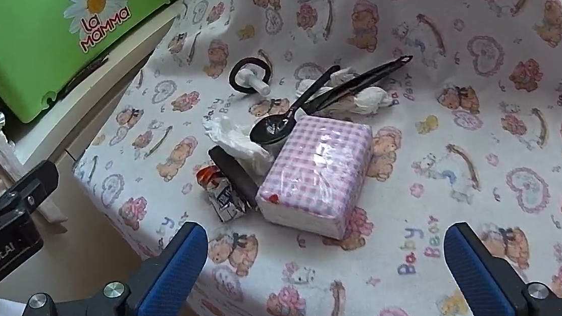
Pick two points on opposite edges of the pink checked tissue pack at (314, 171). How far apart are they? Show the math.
Actual size ≈ 7.4 cm
Edge pixels: (297, 229), (331, 119)
Size in pixels = √((331 - 297)² + (229 - 119)²) = 115 px
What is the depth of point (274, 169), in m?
0.183
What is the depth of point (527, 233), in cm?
15.6
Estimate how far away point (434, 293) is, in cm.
14.5
